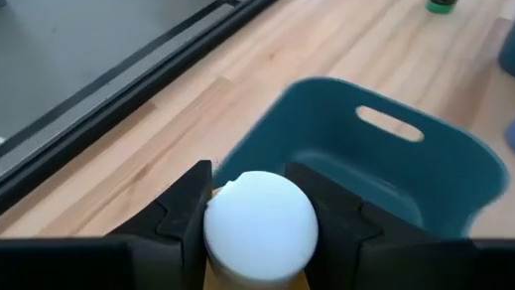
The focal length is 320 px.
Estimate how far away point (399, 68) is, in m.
0.36
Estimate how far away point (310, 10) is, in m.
0.44
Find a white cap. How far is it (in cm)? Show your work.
Position in the image: (261, 219)
Edges: (222, 189), (301, 268)
Size in the image = √((301 - 222)² + (268 - 189)²) = 112 px
Real size ≈ 2.5 cm
Depth = focal length × real size / size in the image = 320 × 2.5 / 112 = 7.1 cm
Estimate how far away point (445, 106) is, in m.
0.32
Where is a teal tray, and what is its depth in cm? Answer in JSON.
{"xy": [433, 178], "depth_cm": 22.3}
